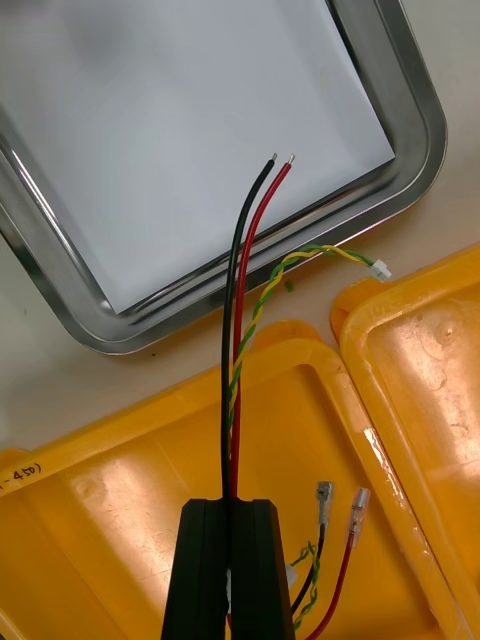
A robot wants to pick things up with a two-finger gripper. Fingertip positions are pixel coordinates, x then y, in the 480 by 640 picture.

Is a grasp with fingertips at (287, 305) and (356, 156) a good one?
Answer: No

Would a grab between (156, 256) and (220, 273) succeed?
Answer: No

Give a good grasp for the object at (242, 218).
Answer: [[219, 208], [279, 227]]

